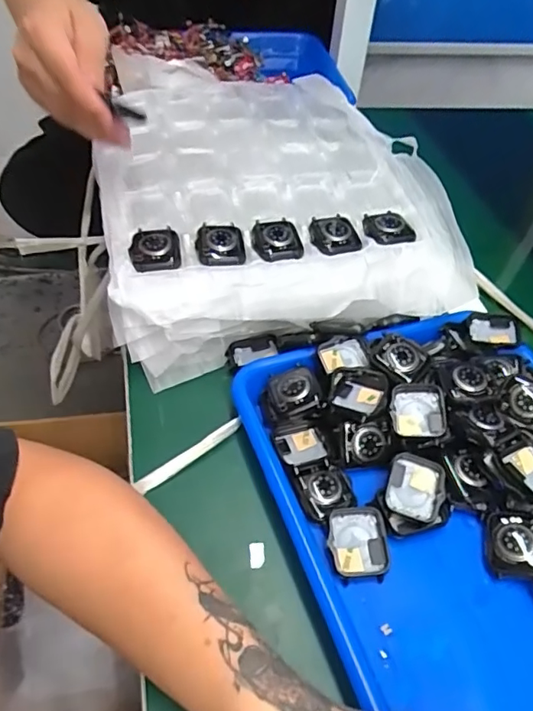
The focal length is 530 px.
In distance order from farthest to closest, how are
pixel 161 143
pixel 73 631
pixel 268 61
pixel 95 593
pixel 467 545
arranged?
pixel 73 631, pixel 268 61, pixel 161 143, pixel 467 545, pixel 95 593

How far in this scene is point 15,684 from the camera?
0.822 metres

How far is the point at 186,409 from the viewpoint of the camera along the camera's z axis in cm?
41.9

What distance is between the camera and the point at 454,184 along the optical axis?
0.991 meters

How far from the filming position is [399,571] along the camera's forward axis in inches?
13.40

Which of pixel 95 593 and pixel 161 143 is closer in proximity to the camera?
pixel 95 593

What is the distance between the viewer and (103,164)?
0.493m

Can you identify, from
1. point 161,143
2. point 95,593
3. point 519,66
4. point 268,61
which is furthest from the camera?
point 519,66

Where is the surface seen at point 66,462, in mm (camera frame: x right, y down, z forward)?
(-122, 65, 329)

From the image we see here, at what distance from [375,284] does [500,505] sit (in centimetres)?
18.9

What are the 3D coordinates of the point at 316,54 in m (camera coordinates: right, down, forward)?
(0.069, -0.416, 0.751)

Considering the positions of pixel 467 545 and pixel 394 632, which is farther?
pixel 467 545

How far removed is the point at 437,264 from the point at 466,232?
0.690m

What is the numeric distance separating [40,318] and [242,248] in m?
1.212

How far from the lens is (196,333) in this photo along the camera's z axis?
0.423m

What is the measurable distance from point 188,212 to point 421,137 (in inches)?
23.86

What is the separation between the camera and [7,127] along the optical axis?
130.6 centimetres

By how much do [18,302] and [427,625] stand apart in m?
1.478

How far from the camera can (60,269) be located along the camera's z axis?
5.177 feet

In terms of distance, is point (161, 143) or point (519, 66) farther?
point (519, 66)

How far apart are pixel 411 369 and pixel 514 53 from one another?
1.336 m

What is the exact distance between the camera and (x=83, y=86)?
1.377 feet

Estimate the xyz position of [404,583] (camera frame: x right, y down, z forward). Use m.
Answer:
(0.088, 0.146, 0.335)
